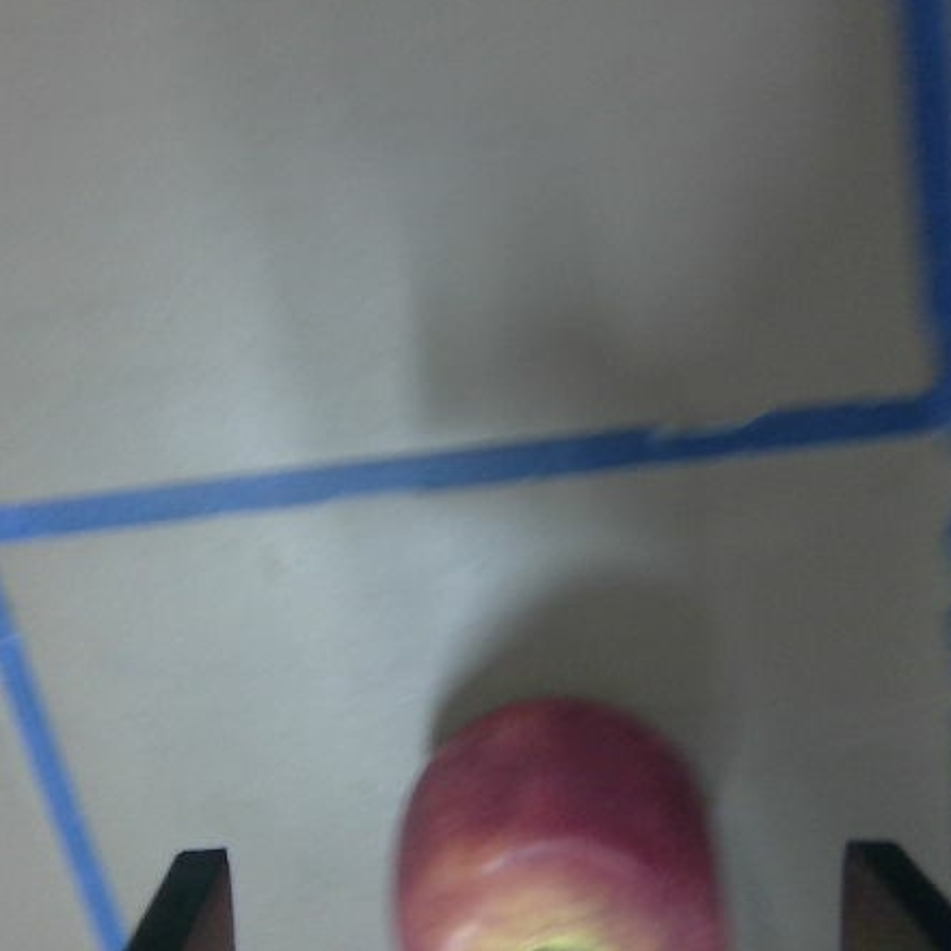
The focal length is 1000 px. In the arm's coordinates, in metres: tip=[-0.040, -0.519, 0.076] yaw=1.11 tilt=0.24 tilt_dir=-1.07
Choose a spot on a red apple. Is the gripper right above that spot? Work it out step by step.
Red apple: pixel (560, 872)
Spot straight below the gripper: (555, 633)
Gap right in the image: about 0.004 m
Gap up in the image: about -0.024 m
Image right, in the arm's axes = (cos(yaw), sin(yaw)) = (cos(1.11), sin(1.11)) = (0.445, 0.896)
Image up, in the arm's axes = (-sin(yaw), cos(yaw)) = (-0.896, 0.445)
Move = gap right * image right + gap up * image up = 0.004 * (0.445, 0.896) + (-0.024) * (-0.896, 0.445) = (0.023, -0.007) m
Target = tip + move = (-0.040, -0.519) + (0.023, -0.007) = (-0.017, -0.526) m
Distance to move = sqrt(0.023^2 + (-0.007)^2) = 0.024 m
Lined up (within 0.02 m)? 0.024 >= 0.02, so no
